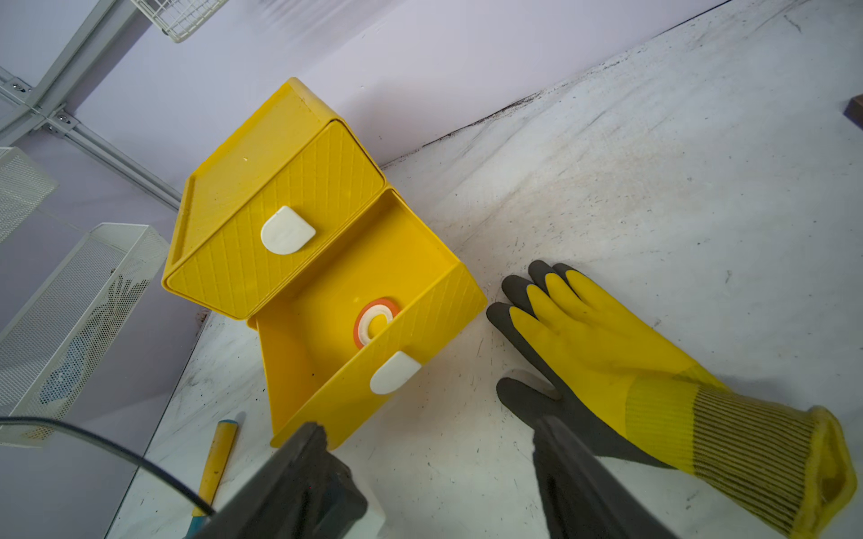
> What left/right and up/down correction puts the glove at (768, 452) dead ahead of the jaws?
(1) 18.4 centimetres left and 7.0 centimetres up (2) 18.4 centimetres left and 7.0 centimetres down (3) 18.4 centimetres right and 7.0 centimetres down (4) 18.4 centimetres right and 7.0 centimetres up
3
> How far forward is the glove at (768, 452), measured from the fingertips along where the gripper points?
(1) 4.2 centimetres (2) 2.1 centimetres (3) 0.6 centimetres (4) 1.1 centimetres
1
